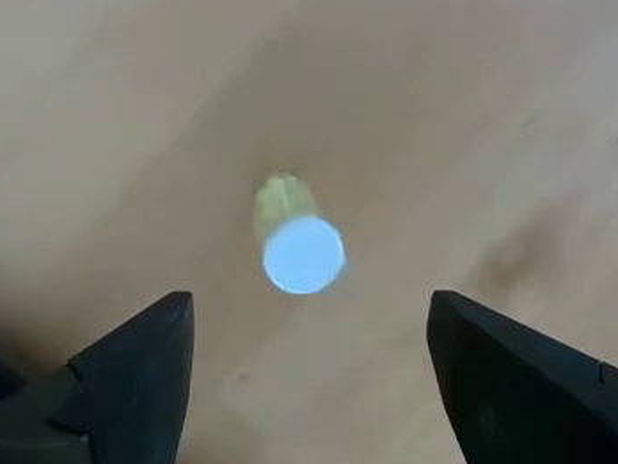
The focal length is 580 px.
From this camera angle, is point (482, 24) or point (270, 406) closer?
point (482, 24)

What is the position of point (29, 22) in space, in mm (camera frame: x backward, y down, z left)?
(-204, -78, 105)

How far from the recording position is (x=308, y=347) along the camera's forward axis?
28.4 centimetres

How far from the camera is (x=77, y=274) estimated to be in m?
0.248

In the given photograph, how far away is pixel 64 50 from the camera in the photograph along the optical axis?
21.0 cm

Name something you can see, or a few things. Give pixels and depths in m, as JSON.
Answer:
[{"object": "yellowish bottle", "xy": [299, 244], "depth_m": 0.193}]

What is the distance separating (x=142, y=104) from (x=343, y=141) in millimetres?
84

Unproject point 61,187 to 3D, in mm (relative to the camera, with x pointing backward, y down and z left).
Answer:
(-231, -19, 104)

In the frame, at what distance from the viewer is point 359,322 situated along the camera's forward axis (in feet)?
0.929

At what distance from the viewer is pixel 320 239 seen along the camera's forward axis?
194 mm

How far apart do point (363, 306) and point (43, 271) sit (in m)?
0.148

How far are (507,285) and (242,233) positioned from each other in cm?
13.2

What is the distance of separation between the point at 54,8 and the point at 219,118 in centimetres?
7.4

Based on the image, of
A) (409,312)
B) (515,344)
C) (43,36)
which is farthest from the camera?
(409,312)

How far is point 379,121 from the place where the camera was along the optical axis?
0.244m

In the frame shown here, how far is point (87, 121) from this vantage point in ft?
0.729

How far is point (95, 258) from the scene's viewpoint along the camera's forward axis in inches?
9.69

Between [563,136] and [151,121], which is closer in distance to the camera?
[151,121]
